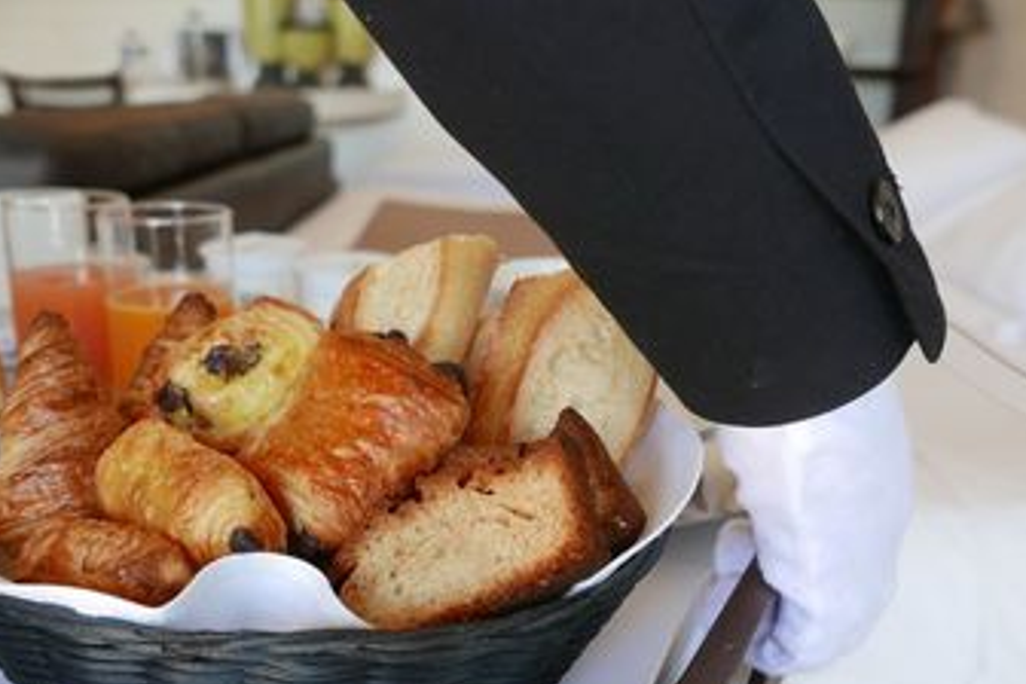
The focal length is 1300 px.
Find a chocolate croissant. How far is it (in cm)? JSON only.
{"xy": [316, 413], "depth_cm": 46.5}
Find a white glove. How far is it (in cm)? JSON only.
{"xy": [819, 523], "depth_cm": 51.8}
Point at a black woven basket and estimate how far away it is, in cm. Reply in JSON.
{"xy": [291, 676], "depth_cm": 40.8}
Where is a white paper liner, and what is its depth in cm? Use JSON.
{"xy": [227, 578], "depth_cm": 39.5}
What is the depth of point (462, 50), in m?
0.41
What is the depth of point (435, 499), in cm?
44.8
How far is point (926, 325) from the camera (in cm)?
43.6
